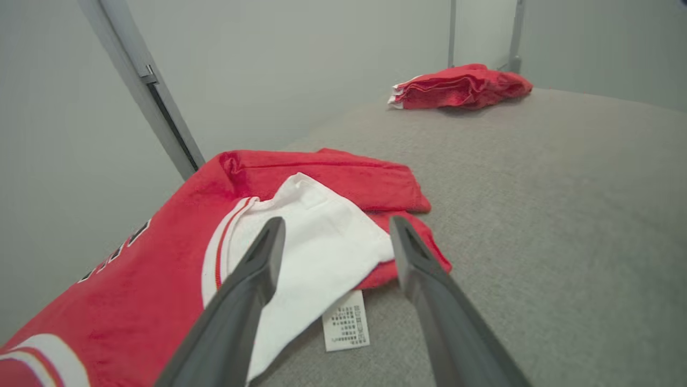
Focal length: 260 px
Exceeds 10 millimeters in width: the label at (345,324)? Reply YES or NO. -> YES
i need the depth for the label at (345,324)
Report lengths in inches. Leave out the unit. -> 5.9
